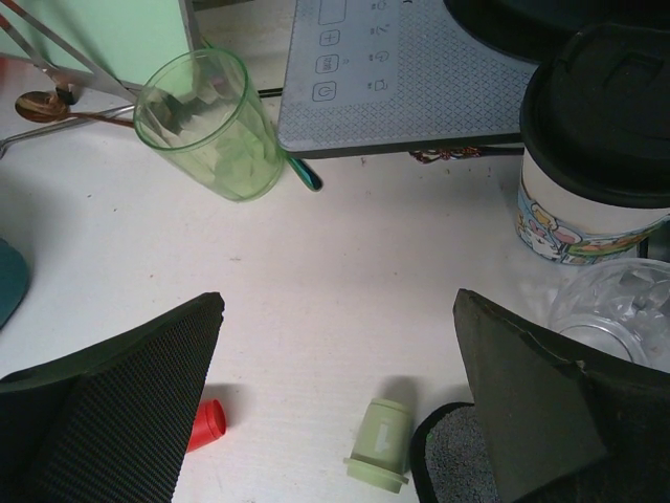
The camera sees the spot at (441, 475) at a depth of 8 inches.
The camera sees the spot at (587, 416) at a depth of 3 inches.
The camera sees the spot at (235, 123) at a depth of 10 inches.
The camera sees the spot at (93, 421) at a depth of 3 inches.
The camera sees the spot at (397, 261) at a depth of 11 inches.
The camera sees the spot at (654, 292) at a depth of 8 inches.
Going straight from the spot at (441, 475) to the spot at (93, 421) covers 7 inches.
